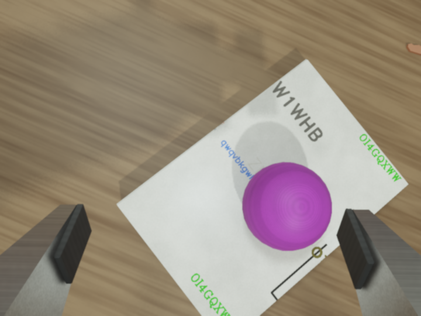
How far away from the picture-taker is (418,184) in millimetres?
282

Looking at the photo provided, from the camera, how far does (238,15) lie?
286mm

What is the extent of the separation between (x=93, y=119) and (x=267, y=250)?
0.166 meters

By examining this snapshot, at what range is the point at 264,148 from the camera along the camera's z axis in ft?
0.829

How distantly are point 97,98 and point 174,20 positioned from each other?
3.55 inches

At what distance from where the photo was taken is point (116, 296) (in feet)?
0.827

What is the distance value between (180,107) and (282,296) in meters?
0.168

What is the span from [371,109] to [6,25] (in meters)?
0.305

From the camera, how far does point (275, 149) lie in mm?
253

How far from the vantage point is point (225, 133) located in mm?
251

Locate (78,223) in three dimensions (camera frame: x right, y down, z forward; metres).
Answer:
(-0.049, 0.024, 0.126)

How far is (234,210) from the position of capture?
0.806 feet

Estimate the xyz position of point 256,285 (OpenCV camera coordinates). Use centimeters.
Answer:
(3.3, 9.1, 24.1)

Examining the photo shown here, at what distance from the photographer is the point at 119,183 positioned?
0.859ft

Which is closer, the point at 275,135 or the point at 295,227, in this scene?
the point at 295,227

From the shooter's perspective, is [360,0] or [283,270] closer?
[283,270]

